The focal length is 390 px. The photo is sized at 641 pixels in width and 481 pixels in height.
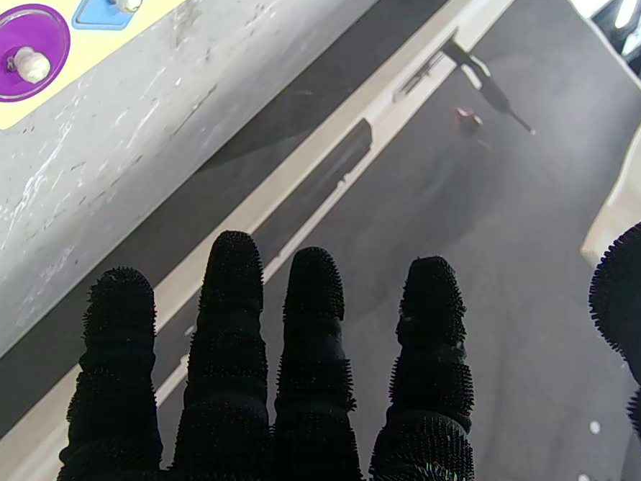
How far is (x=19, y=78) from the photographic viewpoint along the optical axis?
0.591 feet

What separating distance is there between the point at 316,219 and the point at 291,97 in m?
0.197

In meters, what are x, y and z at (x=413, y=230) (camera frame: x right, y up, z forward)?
(0.151, 0.015, 0.653)

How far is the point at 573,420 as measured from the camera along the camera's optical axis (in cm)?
68.4

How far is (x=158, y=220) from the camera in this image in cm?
49.9

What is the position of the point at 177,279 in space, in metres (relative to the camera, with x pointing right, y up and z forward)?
(-0.184, -0.050, 0.495)

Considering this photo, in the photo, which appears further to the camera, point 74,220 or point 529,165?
point 529,165

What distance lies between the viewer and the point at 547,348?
70.2cm

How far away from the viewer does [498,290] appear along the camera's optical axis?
0.691 m

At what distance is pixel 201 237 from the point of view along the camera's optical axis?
0.518 meters

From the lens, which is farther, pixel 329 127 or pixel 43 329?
pixel 329 127

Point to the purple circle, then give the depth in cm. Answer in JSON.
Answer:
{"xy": [19, 55], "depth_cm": 16.9}

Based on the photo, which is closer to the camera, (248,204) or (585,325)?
(248,204)

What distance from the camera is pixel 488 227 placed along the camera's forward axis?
715mm

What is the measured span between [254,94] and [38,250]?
31.9 cm

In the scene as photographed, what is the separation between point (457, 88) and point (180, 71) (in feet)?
1.973

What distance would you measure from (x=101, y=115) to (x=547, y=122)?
33.89 inches

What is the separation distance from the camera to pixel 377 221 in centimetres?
63.1
